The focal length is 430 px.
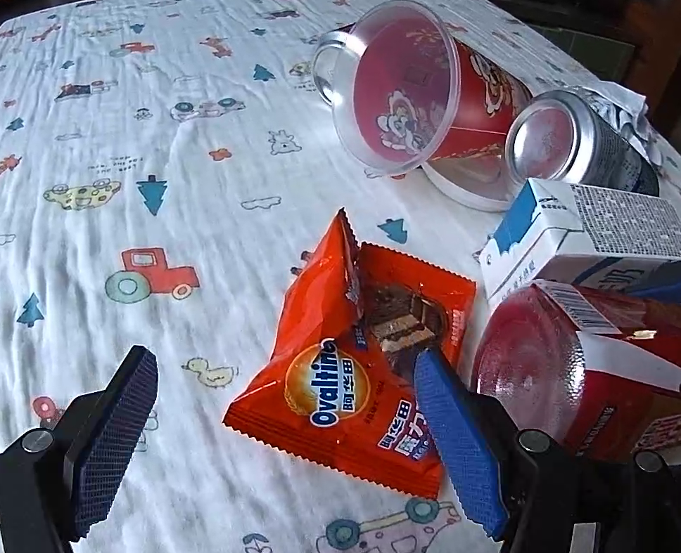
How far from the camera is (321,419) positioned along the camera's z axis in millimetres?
149

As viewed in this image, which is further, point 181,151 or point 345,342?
point 181,151

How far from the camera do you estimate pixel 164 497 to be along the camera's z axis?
0.451 feet

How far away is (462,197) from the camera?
24.9cm

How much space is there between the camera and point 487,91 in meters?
0.195

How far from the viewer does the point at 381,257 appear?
0.204m

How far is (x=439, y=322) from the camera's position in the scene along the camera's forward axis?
7.55 inches

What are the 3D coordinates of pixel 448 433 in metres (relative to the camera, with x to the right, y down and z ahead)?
(0.026, 0.037, 0.097)

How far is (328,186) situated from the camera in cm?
25.1

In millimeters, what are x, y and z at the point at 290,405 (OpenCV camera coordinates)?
(-17, 46, 149)

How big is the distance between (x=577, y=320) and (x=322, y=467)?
10.5 cm

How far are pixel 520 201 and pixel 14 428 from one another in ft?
0.796

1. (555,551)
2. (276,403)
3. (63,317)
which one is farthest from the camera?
(63,317)

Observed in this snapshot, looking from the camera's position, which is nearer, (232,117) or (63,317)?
(63,317)

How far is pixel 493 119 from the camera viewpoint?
0.204 m

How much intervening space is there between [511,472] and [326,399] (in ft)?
0.279

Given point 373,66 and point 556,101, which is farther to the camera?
point 373,66

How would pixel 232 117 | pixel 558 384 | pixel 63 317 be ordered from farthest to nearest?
1. pixel 232 117
2. pixel 63 317
3. pixel 558 384

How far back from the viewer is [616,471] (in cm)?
7.2

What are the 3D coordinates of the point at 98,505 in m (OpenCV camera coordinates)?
(-0.046, 0.047, 0.067)

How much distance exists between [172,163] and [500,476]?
0.244 metres

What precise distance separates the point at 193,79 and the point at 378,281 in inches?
9.47

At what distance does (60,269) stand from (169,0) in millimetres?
429
